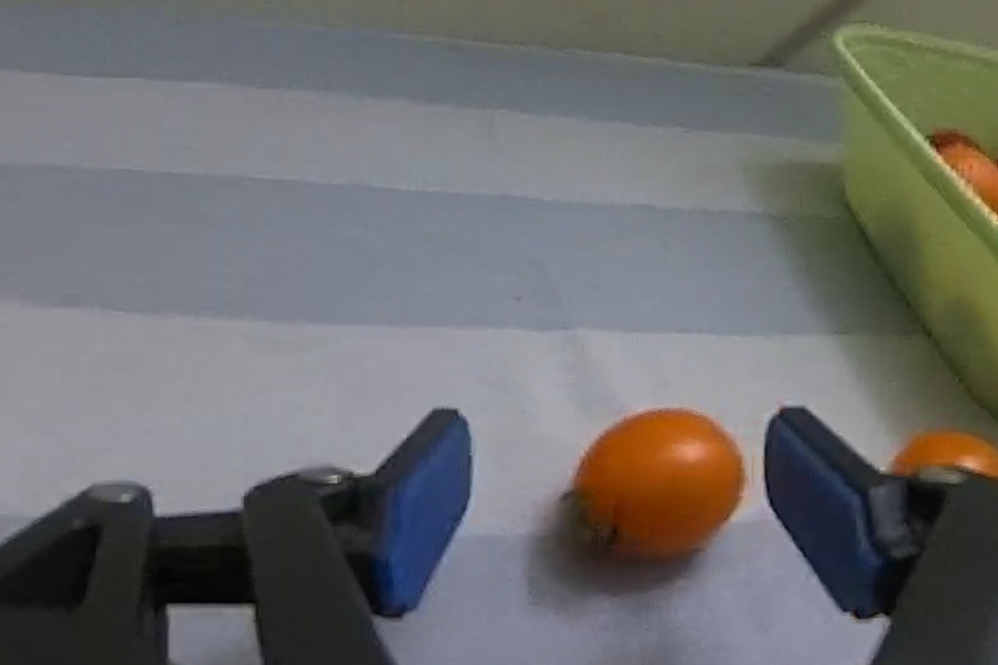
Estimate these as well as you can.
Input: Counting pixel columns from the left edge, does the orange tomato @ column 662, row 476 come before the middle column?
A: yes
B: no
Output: B: no
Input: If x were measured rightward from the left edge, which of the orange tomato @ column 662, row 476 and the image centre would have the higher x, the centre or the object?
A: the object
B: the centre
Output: A: the object
